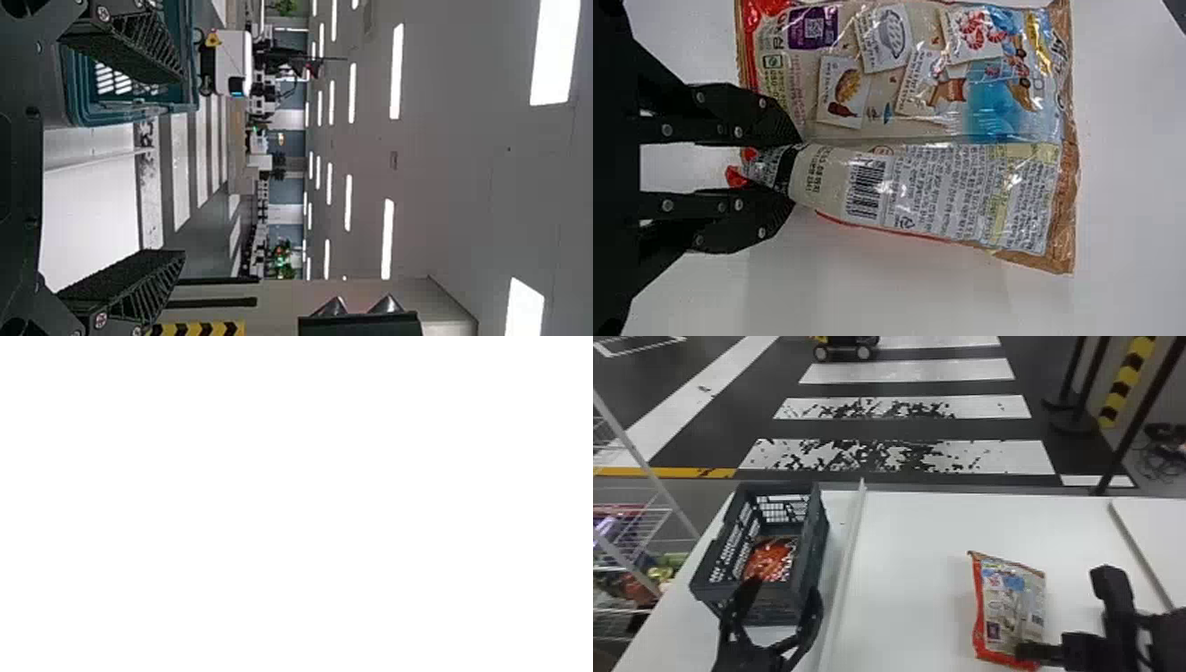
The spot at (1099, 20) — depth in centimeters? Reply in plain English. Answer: The spot at (1099, 20) sits about 34.9 cm away.
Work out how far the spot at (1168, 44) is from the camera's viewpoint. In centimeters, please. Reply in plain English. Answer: It's about 35.2 cm away.
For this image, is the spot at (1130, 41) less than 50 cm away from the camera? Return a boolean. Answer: True
